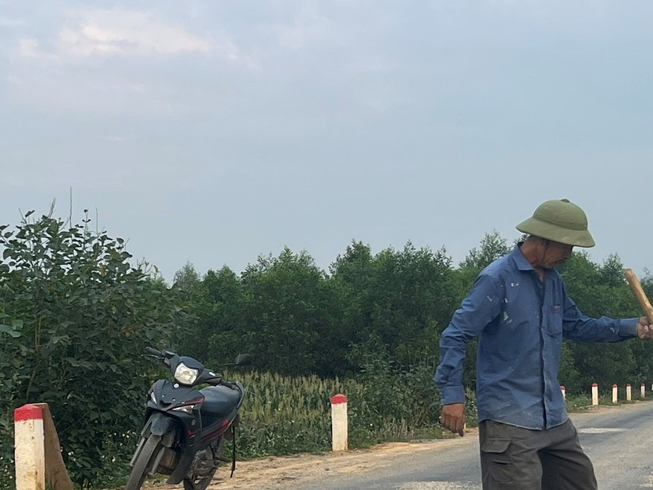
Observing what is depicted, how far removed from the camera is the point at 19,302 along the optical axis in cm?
1270

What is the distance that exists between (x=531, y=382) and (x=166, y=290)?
832cm

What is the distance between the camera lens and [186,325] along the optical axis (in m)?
13.7

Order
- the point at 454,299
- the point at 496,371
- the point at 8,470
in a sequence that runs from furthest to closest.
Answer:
1. the point at 454,299
2. the point at 8,470
3. the point at 496,371

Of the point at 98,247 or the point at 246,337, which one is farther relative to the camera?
the point at 246,337

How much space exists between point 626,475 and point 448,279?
49.5m

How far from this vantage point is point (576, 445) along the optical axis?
20.2ft

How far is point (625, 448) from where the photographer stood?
1840cm

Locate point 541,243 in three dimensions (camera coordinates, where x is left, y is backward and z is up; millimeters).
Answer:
(-1124, -6057, 3)

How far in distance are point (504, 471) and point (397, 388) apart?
22.4 m

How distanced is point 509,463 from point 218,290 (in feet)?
228

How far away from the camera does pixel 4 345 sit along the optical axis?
12.1 m

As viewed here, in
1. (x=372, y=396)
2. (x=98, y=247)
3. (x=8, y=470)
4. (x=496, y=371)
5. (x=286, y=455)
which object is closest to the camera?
(x=496, y=371)

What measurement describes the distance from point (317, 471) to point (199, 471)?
13.3ft

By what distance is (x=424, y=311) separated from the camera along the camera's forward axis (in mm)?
61639

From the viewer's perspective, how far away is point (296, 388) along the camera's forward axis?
27.8 metres

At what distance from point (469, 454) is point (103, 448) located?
6522 mm

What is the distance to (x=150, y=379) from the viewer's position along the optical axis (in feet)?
44.1

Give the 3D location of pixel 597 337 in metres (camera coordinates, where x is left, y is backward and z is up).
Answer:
(-1.53, -6.53, -0.53)

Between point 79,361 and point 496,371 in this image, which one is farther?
point 79,361

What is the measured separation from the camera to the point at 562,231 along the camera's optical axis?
5.96 m

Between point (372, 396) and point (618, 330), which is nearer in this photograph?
point (618, 330)

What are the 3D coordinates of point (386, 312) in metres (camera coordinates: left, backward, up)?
(-3.20, -61.40, -3.68)
